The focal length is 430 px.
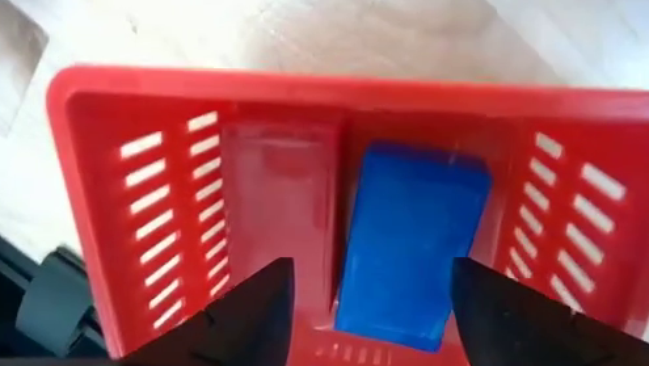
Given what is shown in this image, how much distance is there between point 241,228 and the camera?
0.139m

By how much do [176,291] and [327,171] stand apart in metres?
0.058

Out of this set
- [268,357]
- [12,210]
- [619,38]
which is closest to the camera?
[268,357]

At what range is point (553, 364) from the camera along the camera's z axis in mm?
63

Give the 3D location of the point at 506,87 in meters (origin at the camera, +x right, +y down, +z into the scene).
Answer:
(0.027, -0.014, 0.062)

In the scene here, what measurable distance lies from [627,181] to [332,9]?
0.270ft

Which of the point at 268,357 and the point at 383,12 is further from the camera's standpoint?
the point at 383,12

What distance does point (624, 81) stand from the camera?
108 millimetres

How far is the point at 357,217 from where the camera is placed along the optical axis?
112 mm

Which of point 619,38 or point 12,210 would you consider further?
point 12,210

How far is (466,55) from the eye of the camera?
0.114 meters

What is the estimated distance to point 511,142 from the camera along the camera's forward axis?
0.113 m

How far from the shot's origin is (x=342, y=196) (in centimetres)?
12.8

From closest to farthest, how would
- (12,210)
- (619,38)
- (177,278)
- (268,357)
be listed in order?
(268,357), (619,38), (177,278), (12,210)

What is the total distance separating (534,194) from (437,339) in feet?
0.163

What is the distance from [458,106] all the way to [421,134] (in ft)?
0.179

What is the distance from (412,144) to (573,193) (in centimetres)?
4.3

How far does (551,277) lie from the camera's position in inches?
3.77

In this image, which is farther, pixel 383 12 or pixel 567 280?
pixel 383 12

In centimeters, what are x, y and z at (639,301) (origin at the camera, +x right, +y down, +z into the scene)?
(5.3, 2.0, 6.9)

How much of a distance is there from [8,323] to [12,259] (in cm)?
3.9

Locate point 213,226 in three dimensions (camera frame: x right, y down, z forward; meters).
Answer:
(-0.036, 0.014, 0.136)

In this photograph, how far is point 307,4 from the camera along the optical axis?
11.8 cm
